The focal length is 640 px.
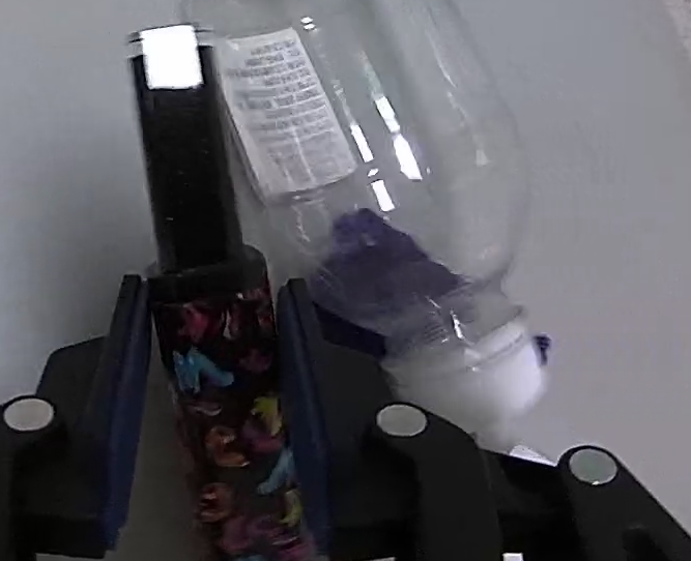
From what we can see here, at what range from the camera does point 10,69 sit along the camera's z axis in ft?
0.42

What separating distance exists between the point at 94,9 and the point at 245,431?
0.358 ft

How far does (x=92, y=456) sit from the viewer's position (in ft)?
0.25

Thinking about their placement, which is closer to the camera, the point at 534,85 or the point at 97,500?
the point at 97,500

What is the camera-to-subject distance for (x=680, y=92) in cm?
28.6

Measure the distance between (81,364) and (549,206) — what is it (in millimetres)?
174

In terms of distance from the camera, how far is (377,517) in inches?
2.96

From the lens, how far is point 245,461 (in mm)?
121

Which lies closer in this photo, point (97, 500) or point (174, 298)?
point (97, 500)

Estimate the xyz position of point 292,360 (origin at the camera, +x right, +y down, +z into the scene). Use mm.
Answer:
(-8, 13, 106)

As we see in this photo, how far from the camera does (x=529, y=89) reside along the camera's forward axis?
0.724 feet

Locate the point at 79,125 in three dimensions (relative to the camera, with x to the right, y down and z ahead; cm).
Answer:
(-6.3, -3.6, 13.8)

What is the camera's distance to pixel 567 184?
0.23 meters

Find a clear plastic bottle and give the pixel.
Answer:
[343,102]

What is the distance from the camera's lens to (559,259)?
0.718 ft

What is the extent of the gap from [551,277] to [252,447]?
0.13 metres

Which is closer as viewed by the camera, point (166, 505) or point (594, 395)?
point (166, 505)

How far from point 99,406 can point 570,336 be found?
0.18m
